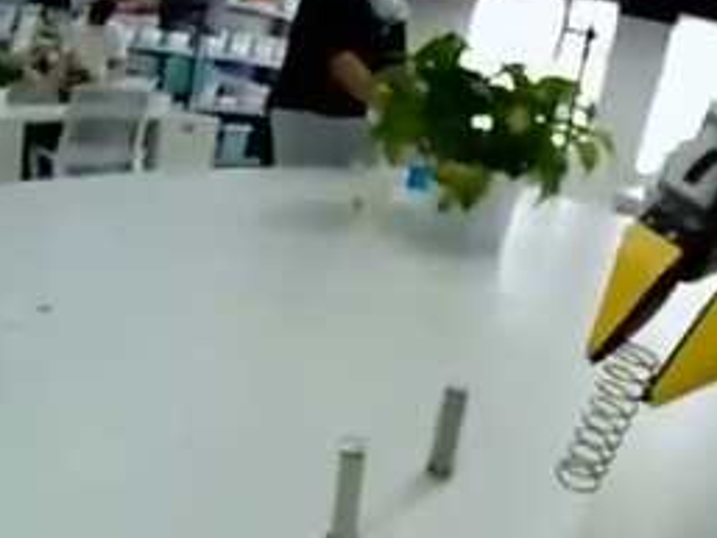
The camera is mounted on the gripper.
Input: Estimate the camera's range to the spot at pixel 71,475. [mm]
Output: 278 millimeters
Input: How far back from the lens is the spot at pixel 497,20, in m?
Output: 5.239 meters
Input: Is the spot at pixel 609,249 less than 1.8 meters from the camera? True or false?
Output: true
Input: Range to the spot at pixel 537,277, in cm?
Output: 80.9 centimeters
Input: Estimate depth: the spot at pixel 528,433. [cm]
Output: 38.0 centimeters
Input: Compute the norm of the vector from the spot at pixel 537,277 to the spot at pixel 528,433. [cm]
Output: 46.1 centimeters
